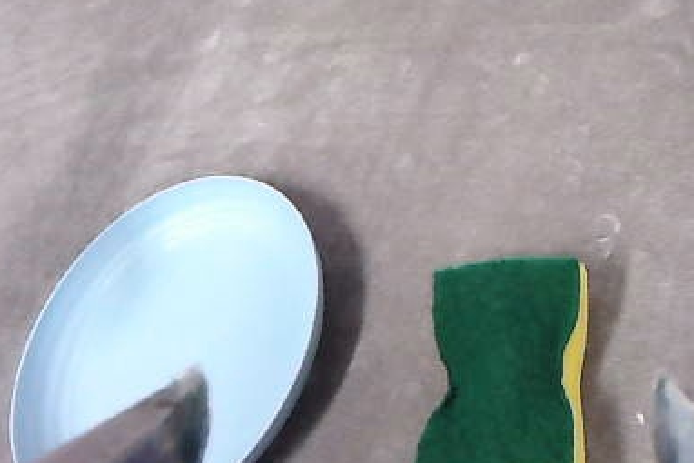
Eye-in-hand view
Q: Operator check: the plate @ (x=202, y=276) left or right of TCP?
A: Left, judging by the image.
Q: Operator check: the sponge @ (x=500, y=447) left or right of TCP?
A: Right, judging by the image.
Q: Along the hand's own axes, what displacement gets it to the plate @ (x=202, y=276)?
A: Shift 5.2 in to the left, 4.7 in down and 12.5 in forward.
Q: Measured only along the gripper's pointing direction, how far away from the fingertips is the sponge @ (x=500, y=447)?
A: Estimated 5.9 in.
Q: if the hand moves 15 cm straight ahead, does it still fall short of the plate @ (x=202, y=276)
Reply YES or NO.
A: YES
